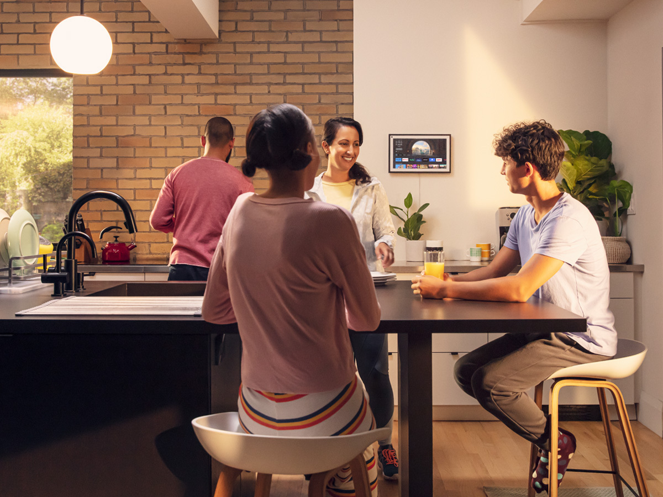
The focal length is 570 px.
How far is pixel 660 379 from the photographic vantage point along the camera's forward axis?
2.92 metres

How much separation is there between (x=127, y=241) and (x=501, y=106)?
8.91ft

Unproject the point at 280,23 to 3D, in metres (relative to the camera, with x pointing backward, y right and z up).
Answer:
(-3.92, -0.35, 1.55)

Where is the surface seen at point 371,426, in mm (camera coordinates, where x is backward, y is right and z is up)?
(-1311, 92, -411)

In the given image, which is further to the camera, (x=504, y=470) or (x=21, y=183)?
(x=21, y=183)

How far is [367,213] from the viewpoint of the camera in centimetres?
252

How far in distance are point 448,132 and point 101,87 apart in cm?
241

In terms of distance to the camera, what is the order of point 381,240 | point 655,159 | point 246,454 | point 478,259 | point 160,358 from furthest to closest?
1. point 478,259
2. point 655,159
3. point 381,240
4. point 160,358
5. point 246,454

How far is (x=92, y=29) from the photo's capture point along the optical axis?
2.79 meters

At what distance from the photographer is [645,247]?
308cm

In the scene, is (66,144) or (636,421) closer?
(636,421)

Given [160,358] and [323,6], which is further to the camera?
[323,6]

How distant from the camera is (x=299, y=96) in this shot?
3.94 m

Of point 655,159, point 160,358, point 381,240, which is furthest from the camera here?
point 655,159

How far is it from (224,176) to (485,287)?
1.27m

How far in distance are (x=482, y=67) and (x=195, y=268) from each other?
235 centimetres

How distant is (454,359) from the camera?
3207mm

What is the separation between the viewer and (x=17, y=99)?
414 cm

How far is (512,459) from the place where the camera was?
2650mm

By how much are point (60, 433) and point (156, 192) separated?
8.98 feet

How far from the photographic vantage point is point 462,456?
8.82 ft

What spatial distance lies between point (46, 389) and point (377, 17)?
3.07 m

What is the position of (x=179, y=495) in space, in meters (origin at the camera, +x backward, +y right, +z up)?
(-1.47, -0.39, -0.64)
